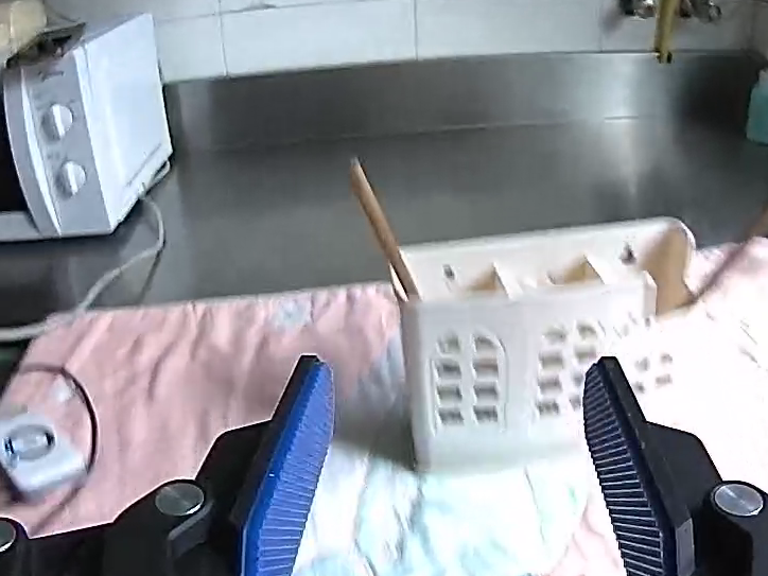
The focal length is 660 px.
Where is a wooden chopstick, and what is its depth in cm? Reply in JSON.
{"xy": [376, 227], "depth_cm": 32.9}
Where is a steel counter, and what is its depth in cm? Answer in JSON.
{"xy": [453, 147], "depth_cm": 105.1}
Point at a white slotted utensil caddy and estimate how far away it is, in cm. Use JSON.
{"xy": [527, 370], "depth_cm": 38.5}
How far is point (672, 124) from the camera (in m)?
1.145
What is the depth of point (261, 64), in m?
1.064
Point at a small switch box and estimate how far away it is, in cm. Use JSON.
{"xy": [23, 450], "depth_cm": 38.0}
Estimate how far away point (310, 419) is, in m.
0.106
